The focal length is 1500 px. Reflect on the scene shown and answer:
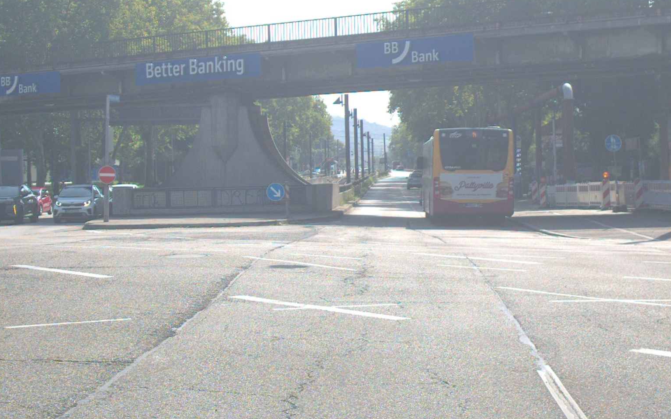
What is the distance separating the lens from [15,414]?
30.8ft

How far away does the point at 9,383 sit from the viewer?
10.6m

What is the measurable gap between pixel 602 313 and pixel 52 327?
5.49 meters

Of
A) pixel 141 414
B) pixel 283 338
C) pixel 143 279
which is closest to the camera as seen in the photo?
pixel 141 414

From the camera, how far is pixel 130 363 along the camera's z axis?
1163cm

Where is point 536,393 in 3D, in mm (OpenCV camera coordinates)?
(1364, 1243, 10190)

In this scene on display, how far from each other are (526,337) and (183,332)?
3.10m

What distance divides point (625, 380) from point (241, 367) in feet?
9.40

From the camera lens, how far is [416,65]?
54713mm

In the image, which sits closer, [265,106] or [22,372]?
[22,372]

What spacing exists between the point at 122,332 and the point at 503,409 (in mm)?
5058

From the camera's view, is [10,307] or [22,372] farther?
[10,307]

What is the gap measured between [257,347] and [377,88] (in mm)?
53056

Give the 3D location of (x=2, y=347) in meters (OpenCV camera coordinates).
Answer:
(-2.79, 1.15, 12.53)

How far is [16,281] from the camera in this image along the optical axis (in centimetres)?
1885

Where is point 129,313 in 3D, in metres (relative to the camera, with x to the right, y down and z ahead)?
(-2.09, 1.05, 15.21)

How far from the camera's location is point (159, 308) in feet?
51.4

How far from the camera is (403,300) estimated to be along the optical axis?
16313 millimetres

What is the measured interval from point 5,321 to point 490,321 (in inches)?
186

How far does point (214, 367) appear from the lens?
11.5 meters

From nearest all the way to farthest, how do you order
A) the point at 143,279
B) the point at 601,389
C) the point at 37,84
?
1. the point at 601,389
2. the point at 143,279
3. the point at 37,84

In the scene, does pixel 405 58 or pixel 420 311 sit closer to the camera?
pixel 420 311

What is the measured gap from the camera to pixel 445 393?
403 inches
